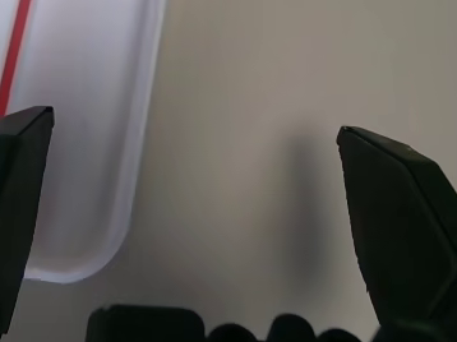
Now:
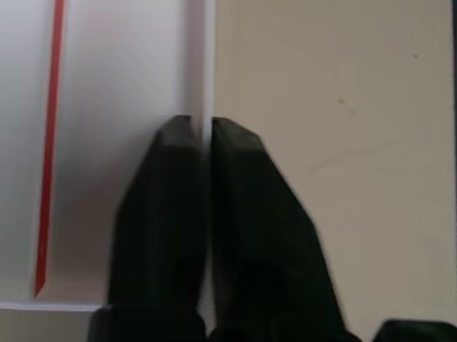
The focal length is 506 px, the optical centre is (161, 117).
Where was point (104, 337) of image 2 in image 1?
on the gripper
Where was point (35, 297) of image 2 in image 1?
out of view
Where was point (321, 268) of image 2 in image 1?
on the gripper
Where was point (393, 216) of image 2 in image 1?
out of view
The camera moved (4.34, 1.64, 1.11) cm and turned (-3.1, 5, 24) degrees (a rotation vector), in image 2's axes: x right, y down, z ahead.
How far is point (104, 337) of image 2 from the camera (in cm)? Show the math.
Same point in image 1: it moves with the camera, so can't triangulate
Depth ≈ 6.1 cm
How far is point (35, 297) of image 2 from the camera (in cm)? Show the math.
Same point in image 1: out of view, so can't triangulate
Depth ≈ 11.8 cm
